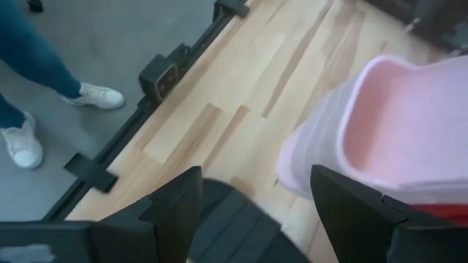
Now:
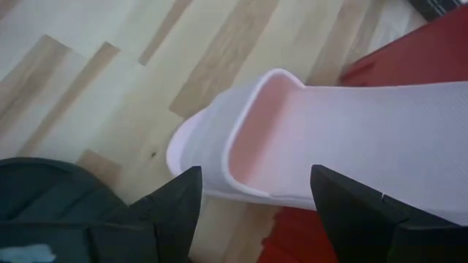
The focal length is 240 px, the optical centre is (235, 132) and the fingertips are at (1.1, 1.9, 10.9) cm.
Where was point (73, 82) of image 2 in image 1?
[224, 132]
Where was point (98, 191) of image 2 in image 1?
[248, 204]
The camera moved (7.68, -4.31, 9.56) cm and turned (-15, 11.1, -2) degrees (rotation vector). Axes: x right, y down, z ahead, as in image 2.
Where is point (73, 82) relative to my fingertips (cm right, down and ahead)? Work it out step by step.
Match in image 1: (224, 132)
Lens distortion: small
Without the rotation = (224, 132) rotated by (15, -11.1, 2) degrees = (176, 65)
Parallax in x = 176 − 73 = 103 px
Pixels from centre = 176 − 235 = -59 px
Depth = (focal length × move right − pixels from centre × move ahead) / parallax = (240 × 7.68 − (-59) × 9.56) / 103 = (1843.2 − (-564.04)) / 103 = 2407.24 / 103 = 23.4 cm
Right of the camera ≈ -16.1 cm
Down from the camera ≈ -4.9 cm
From the fingertips = (right, down, depth) − fingertips = (-16.1, -4.9, 23.4) − (1.1, 1.9, 10.9) = (-17.2, -6.8, 12.5) cm
Between the fingers? no
